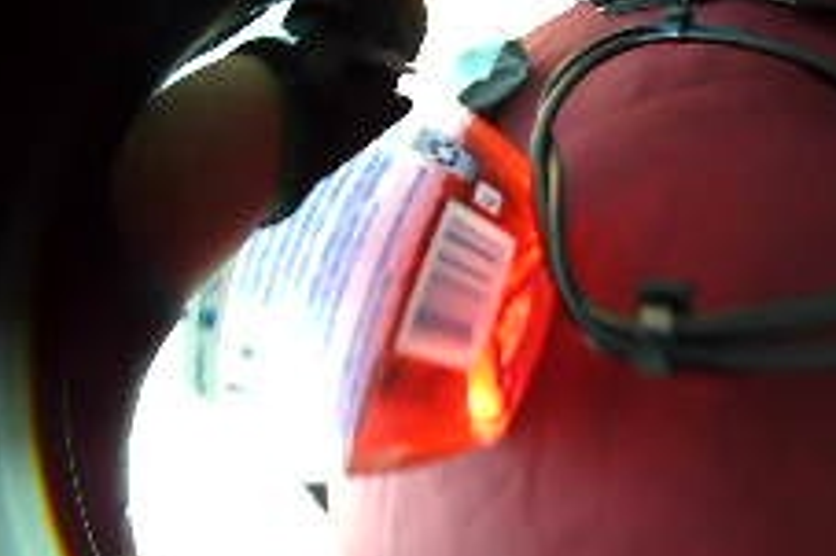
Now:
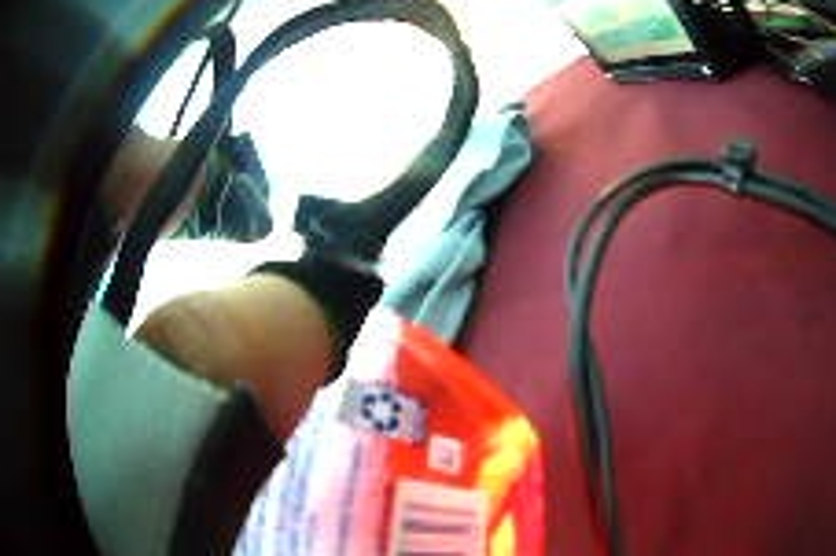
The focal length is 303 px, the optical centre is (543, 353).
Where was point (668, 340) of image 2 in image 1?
[639, 153]
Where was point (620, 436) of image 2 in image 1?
[596, 233]
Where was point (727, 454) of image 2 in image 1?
[704, 221]
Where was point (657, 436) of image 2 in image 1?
[632, 223]
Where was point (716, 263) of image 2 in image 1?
[680, 98]
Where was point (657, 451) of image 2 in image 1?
[633, 235]
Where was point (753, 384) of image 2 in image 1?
[720, 165]
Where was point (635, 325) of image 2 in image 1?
[609, 151]
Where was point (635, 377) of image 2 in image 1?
[609, 185]
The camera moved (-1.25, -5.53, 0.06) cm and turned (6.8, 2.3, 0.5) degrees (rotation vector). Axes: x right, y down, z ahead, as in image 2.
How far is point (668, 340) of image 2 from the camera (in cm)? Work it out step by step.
Same point in image 1: (639, 153)
Lens distortion: too large to triangulate
Estimated depth ≈ 9.6 cm
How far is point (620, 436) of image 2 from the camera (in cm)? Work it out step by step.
Same point in image 1: (596, 233)
Lens distortion: small
With the camera's turn undone = (596, 233) rotated by (-6.8, -2.3, -0.5) degrees = (581, 273)
Shift in y = 273 − 436 = -163 px
Pixels from centre = 273 − 353 = -80 px
Depth = (focal length × move down − pixels from centre × move ahead) / shift = (303 × (-5.53) − (-80) × 0.06) / (-163) = (-1675.59 − (-4.8)) / (-163) = -1670.79 / (-163) = 10.3 cm
